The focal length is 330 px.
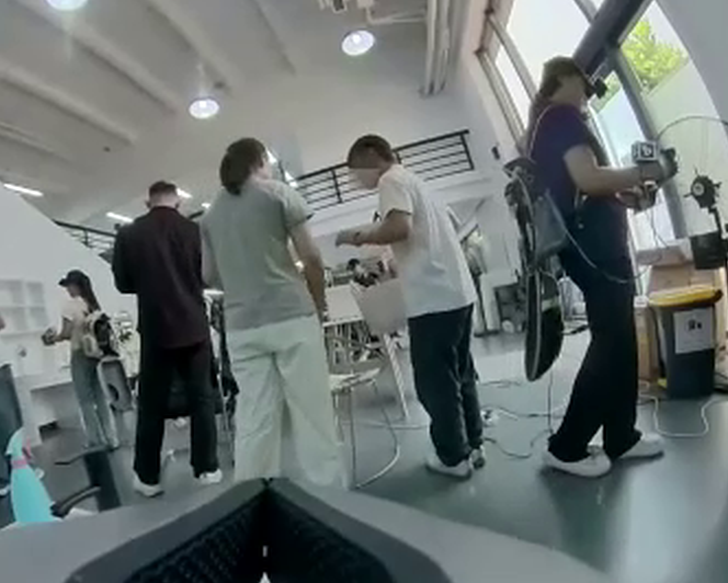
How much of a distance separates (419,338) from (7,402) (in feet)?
8.173

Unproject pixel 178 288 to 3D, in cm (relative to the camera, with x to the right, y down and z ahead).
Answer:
(-91.3, -2.8, 147.3)

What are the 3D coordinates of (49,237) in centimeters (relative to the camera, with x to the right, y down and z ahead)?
(-394.2, -80.2, 300.0)

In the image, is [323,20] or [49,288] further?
[323,20]

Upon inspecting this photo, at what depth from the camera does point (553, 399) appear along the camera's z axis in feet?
6.507

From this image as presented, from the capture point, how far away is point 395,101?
5.975 metres

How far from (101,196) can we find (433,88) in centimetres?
783.0

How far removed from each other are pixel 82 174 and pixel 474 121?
8.624 meters

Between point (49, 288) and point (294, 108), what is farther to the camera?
point (294, 108)

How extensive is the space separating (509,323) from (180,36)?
7041 millimetres

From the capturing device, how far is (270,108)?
6.186 m

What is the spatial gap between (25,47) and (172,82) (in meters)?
2.789

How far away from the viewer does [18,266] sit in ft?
7.984

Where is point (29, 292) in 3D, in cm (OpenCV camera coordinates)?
(-370.6, -6.2, 251.5)

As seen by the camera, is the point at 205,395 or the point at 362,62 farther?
the point at 362,62

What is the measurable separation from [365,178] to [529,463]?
1461mm

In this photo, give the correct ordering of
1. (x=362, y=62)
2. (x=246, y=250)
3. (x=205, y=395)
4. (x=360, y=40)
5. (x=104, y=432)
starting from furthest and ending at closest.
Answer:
(x=362, y=62), (x=360, y=40), (x=104, y=432), (x=205, y=395), (x=246, y=250)

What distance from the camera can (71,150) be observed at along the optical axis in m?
5.180

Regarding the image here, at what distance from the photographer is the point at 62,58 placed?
3.321 m

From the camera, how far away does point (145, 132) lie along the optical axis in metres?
6.181

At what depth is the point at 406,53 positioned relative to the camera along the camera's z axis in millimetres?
5811

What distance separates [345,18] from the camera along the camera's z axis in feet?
16.110

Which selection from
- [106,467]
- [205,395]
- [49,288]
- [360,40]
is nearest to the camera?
[106,467]
